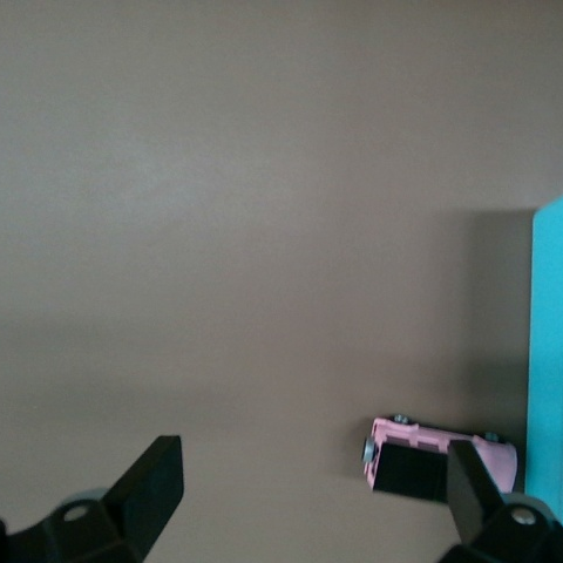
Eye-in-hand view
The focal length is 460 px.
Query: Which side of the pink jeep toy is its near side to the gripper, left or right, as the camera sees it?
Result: left
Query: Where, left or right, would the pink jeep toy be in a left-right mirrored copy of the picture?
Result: left
